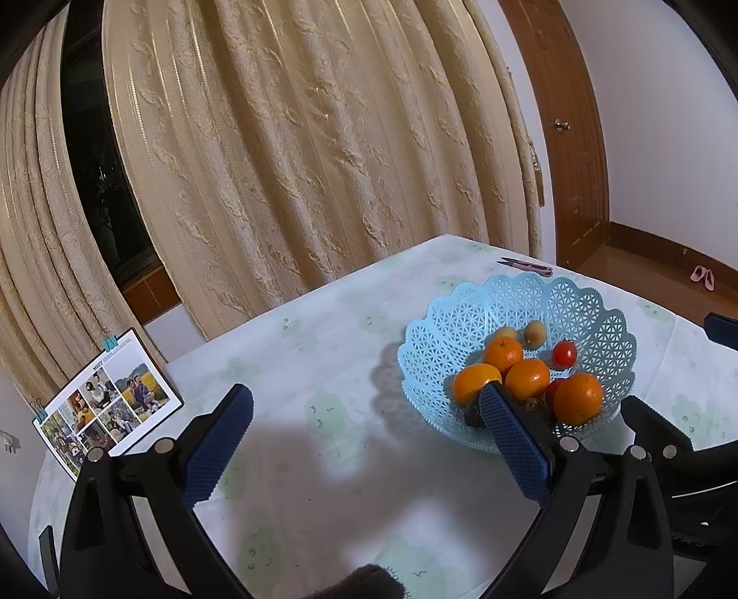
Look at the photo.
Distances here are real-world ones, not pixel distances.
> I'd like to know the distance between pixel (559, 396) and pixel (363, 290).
Roughly 367 mm.
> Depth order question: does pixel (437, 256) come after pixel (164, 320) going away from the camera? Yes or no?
No.
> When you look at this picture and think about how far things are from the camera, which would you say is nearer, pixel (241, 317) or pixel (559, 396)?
Looks like pixel (559, 396).
